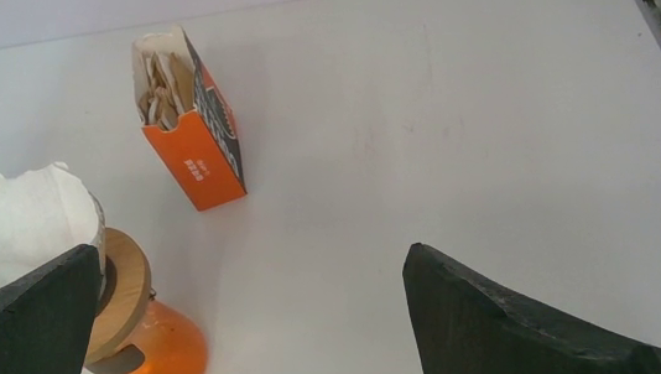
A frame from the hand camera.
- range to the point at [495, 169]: 51.7 cm.
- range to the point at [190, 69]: 50.5 cm.
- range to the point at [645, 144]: 51.2 cm.
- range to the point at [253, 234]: 51.0 cm.
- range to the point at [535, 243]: 46.6 cm.
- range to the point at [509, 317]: 9.6 cm.
